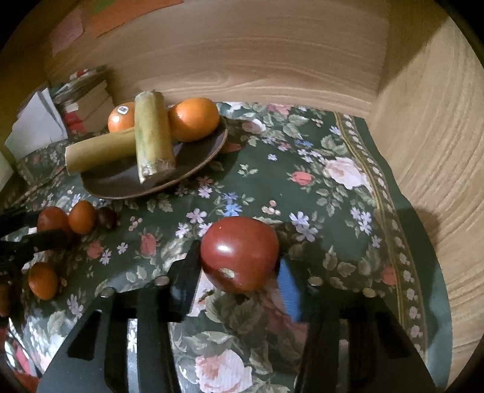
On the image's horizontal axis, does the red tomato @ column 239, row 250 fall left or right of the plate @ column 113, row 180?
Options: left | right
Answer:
right
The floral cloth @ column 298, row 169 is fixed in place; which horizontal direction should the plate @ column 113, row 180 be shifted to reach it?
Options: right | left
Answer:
right
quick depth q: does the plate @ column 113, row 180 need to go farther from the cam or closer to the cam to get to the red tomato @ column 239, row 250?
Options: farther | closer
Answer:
closer
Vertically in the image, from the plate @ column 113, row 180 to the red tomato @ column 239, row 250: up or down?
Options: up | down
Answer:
down
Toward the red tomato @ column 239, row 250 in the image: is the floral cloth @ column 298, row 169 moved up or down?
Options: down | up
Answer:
down
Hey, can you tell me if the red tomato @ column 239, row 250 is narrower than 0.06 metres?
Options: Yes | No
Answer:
Yes
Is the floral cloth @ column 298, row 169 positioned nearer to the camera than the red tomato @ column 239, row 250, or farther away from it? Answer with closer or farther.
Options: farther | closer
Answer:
farther
